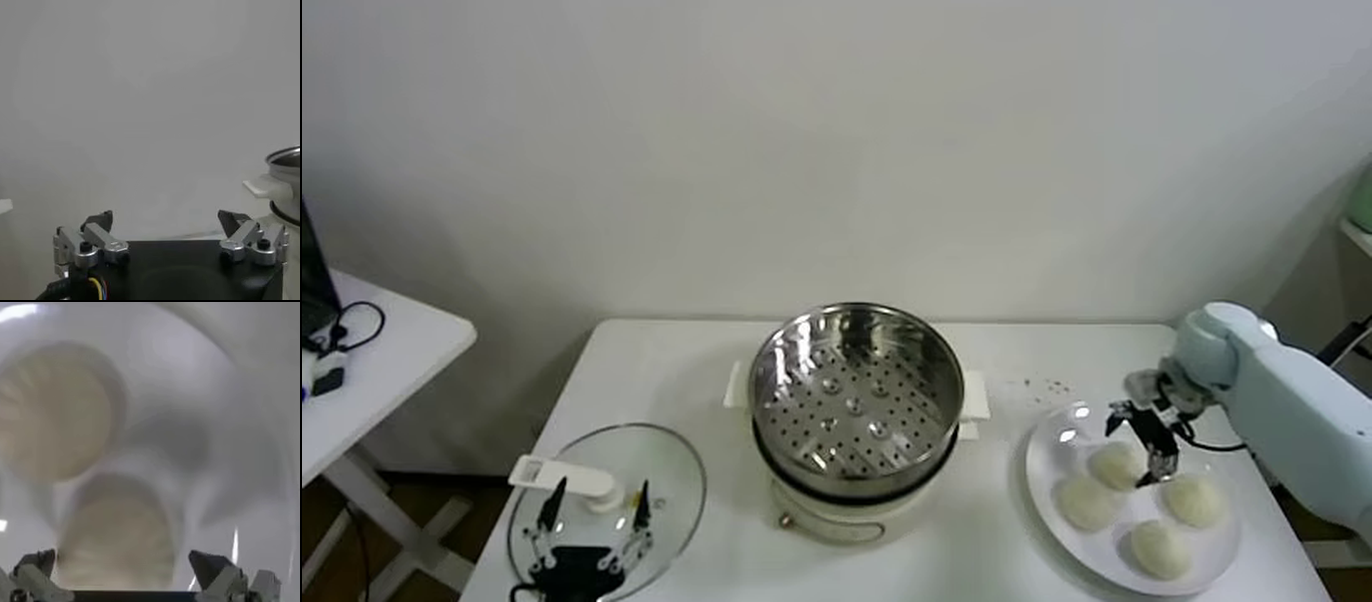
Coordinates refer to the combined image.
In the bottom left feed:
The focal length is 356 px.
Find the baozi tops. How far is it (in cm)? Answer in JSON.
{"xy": [52, 411], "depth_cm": 23.7}
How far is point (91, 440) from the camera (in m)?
0.242
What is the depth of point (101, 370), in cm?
23.8
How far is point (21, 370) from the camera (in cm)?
23.3
